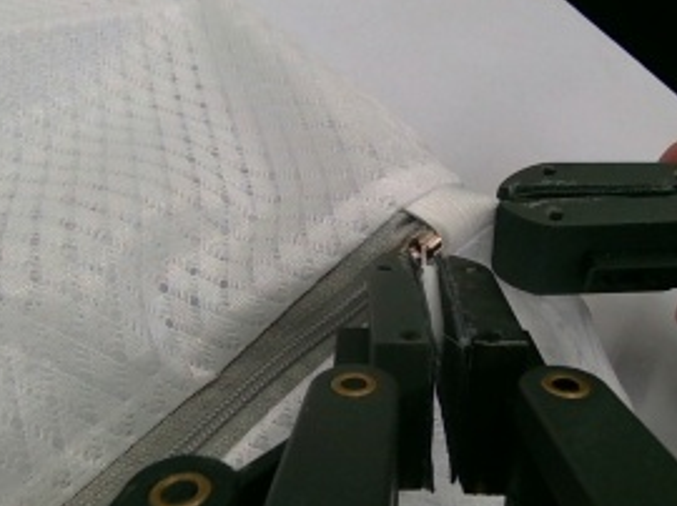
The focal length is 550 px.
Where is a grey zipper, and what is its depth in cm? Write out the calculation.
Location: (206, 424)
Edges: (188, 400), (230, 447)
Size in the image = sqrt((230 - 188)**2 + (447 - 400)**2) = 63 px
Actual size ~ 1.3 cm
Depth = focal length * actual size / size in the image = 550 * 1.3 / 63 = 11.3 cm
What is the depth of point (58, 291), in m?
0.107
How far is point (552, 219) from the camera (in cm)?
12.0
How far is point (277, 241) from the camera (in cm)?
14.2
